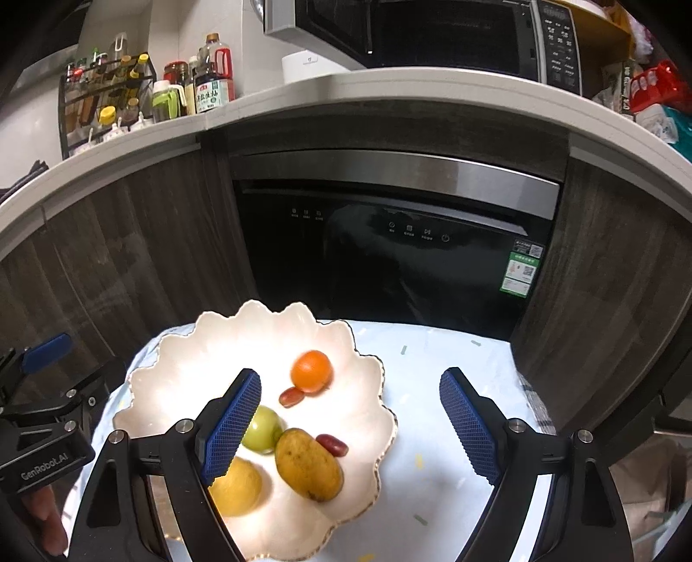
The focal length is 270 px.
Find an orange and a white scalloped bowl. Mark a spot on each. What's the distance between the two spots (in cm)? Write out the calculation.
Orange: pixel (311, 371), depth ≈ 25.8 cm
White scalloped bowl: pixel (195, 367), depth ≈ 27.6 cm
Gap in the image plane ≈ 14.8 cm
Depth gap = 27.6 - 25.8 = 1.8 cm
Total distance = sqrt(gap in the image plane^2 + depth gap^2) = sqrt(14.8^2 + 1.8^2) = 14.9 cm
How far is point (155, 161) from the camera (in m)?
0.353
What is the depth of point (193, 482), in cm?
4.8
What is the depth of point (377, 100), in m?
0.282
